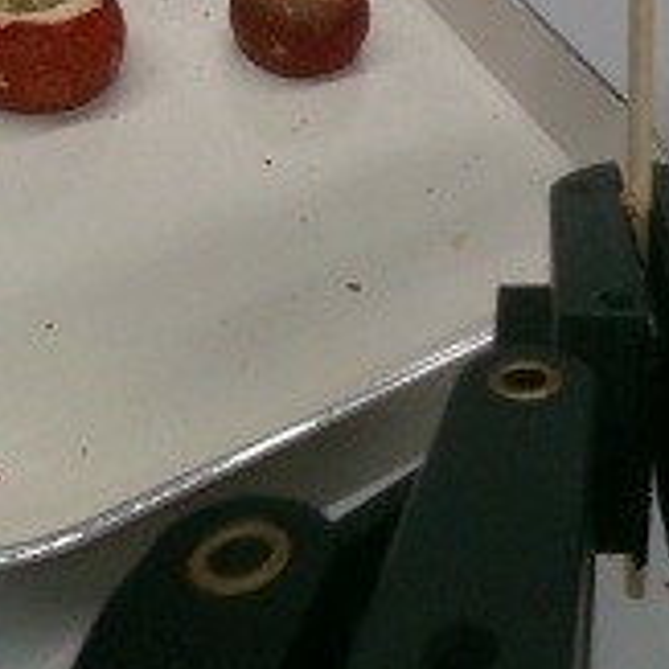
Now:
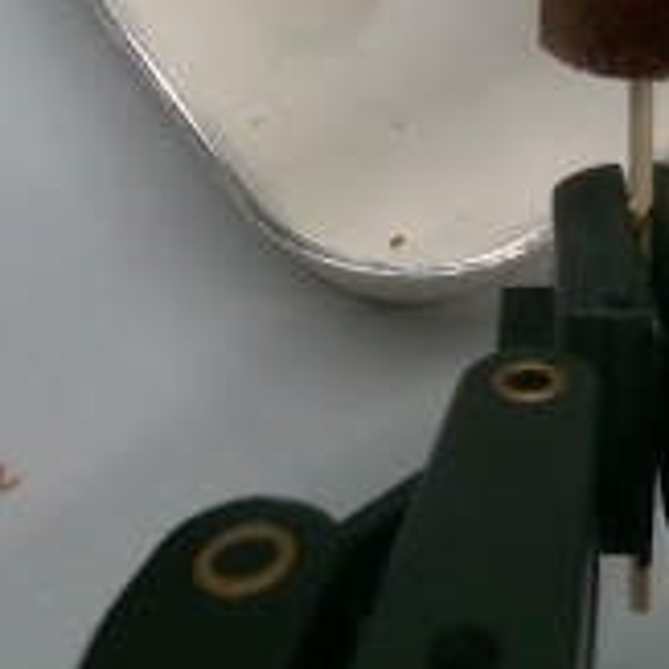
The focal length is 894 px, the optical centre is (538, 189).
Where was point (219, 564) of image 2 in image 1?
on the gripper
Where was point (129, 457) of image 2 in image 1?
out of view
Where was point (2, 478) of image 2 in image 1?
out of view
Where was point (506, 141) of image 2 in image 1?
[172, 356]
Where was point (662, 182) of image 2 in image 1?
on the gripper
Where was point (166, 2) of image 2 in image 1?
out of view
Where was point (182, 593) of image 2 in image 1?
on the gripper
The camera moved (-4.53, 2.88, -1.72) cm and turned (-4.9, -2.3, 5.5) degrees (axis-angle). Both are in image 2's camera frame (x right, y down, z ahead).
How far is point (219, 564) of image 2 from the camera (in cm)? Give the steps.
In image 1: it moves with the camera, so can't triangulate
Depth ≈ 5.4 cm
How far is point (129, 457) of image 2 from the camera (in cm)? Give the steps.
In image 1: out of view, so can't triangulate
Depth ≈ 12.1 cm
